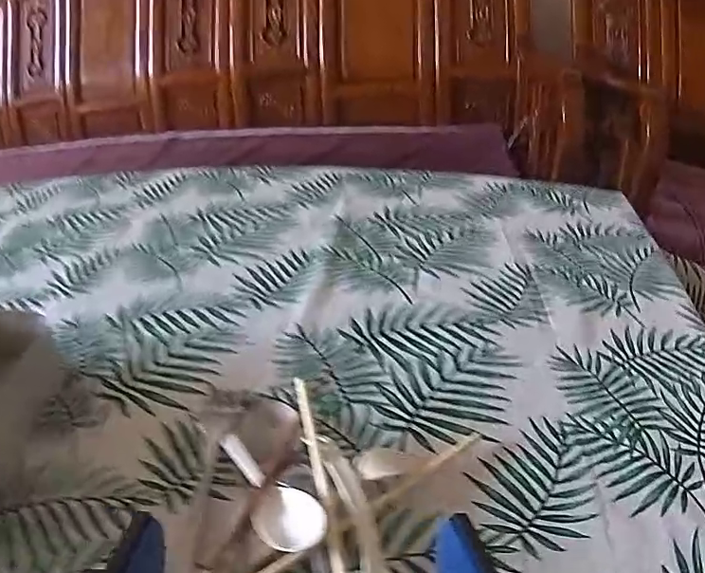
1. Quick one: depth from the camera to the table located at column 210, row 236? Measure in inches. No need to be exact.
24 inches
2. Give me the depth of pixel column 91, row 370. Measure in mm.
417 millimetres
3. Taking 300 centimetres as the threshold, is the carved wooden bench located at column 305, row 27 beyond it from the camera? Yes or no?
No
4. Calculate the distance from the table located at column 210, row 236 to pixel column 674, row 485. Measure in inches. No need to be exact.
19 inches
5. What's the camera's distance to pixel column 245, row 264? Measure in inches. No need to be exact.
22 inches
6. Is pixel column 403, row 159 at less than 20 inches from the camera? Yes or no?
No
